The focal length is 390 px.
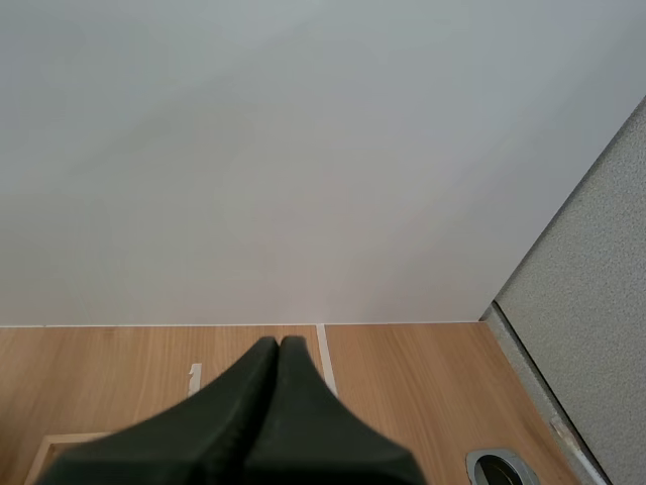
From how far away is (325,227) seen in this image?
0.434 m

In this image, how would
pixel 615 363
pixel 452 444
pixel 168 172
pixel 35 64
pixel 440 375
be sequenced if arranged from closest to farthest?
pixel 35 64, pixel 168 172, pixel 615 363, pixel 452 444, pixel 440 375

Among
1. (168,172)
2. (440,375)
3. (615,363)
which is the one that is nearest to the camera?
(168,172)

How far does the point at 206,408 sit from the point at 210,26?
0.290 m

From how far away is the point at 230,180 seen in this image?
1.225 feet

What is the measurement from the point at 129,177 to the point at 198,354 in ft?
0.790

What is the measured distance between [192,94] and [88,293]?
284 mm

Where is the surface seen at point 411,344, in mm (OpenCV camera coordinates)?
(123, 140, 559)

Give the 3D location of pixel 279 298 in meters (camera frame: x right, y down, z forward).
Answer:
(-0.060, 0.067, 0.508)

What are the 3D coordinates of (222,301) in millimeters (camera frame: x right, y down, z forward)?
(-131, 70, 496)

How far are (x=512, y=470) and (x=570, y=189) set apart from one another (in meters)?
0.329

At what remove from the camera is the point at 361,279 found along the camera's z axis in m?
0.503

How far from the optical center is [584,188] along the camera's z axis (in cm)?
44.6

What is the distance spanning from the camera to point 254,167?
14.45 inches

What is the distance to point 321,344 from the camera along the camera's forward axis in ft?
1.751

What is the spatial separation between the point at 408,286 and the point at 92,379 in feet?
1.310

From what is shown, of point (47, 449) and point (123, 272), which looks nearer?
point (47, 449)

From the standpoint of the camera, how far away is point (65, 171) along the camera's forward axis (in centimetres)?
34.3

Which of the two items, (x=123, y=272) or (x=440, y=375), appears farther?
(x=440, y=375)

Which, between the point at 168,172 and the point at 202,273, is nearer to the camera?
the point at 168,172

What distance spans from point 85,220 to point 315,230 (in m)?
0.231

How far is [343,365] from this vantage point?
0.513 meters

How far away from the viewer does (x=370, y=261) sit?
0.482 m
